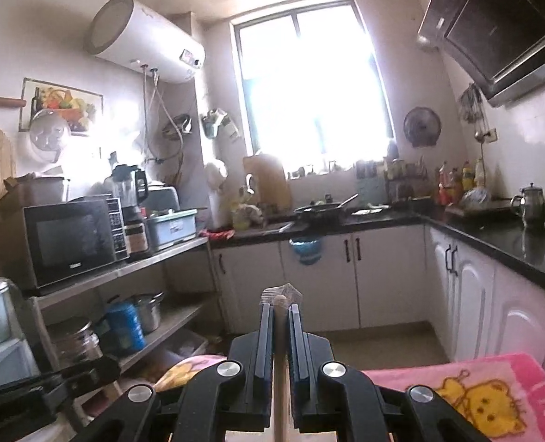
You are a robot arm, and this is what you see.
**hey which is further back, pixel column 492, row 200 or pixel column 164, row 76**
pixel column 164, row 76

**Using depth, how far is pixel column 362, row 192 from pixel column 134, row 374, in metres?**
1.81 meters

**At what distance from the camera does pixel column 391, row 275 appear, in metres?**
1.46 meters

